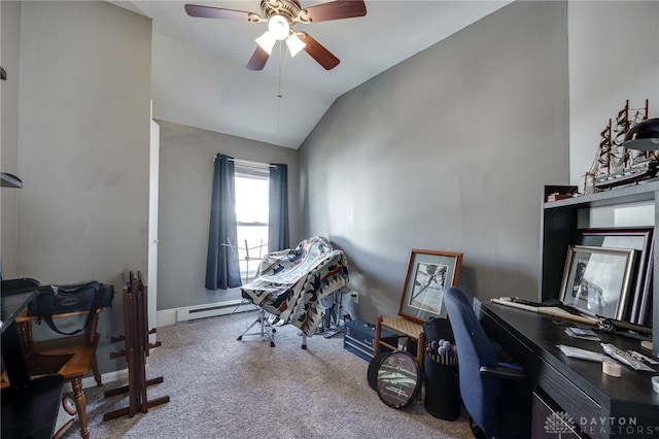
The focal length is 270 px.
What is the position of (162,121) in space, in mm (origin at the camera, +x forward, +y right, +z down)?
(3432, -2102, -1236)

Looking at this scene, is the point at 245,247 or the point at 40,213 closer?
the point at 40,213

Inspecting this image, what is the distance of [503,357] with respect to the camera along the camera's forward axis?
153cm

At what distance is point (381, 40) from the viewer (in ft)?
8.07

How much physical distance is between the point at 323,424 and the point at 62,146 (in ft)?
8.85

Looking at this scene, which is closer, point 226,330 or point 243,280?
point 226,330

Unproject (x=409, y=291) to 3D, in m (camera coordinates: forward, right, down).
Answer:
(2.48, 0.73, 0.65)

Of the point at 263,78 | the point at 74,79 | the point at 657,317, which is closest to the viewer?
the point at 657,317

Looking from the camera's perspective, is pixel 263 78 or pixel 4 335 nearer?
pixel 4 335

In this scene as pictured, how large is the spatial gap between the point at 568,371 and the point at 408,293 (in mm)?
1611

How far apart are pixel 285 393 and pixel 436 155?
2.33 meters

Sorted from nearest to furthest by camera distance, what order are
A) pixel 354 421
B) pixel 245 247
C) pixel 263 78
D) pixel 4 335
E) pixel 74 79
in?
pixel 4 335
pixel 354 421
pixel 74 79
pixel 263 78
pixel 245 247

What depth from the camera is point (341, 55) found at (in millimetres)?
2682

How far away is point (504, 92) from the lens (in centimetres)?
201

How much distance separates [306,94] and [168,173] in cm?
203

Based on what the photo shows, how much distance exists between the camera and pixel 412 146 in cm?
269

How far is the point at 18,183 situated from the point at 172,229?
247cm

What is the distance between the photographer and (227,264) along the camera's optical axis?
150 inches

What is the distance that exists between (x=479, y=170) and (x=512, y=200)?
1.13 feet

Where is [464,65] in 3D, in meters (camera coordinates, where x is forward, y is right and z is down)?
(2.25, 1.12, -1.27)

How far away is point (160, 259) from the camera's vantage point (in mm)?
3408

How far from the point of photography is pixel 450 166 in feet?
7.73

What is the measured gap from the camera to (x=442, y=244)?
95.3 inches
